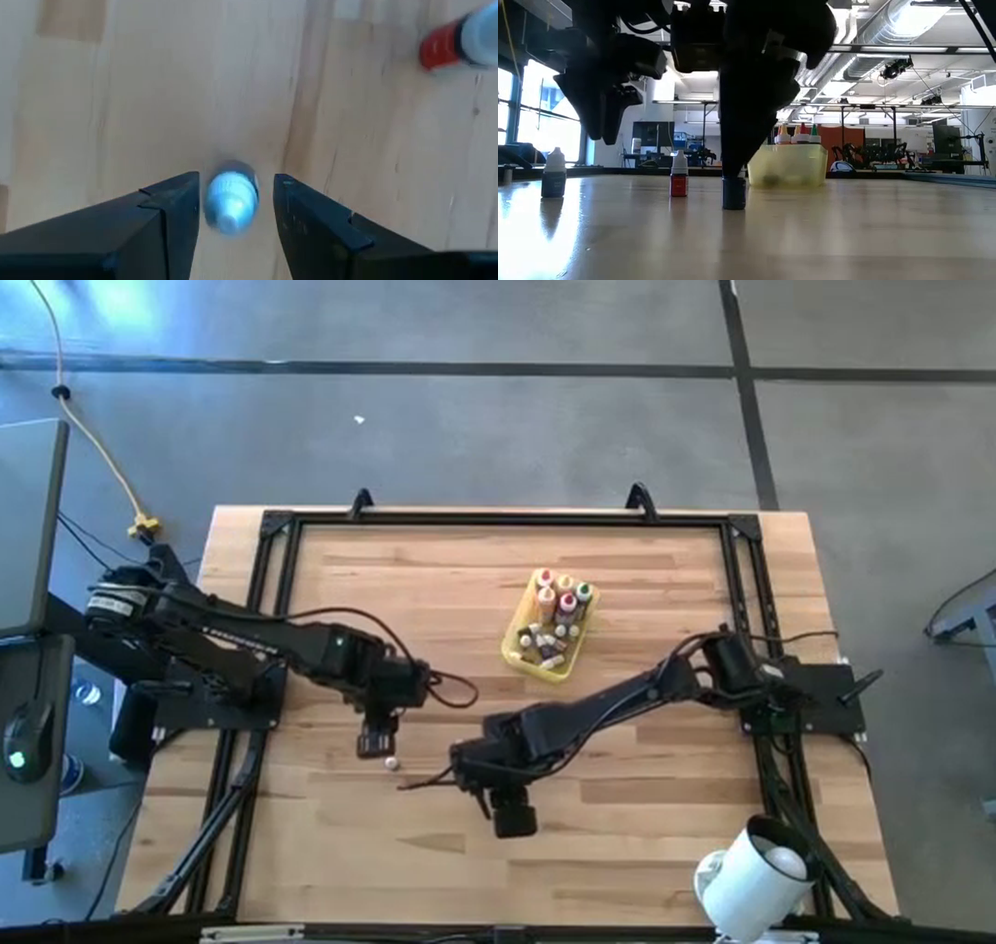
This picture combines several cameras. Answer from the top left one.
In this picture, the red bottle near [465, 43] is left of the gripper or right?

Looks like right.

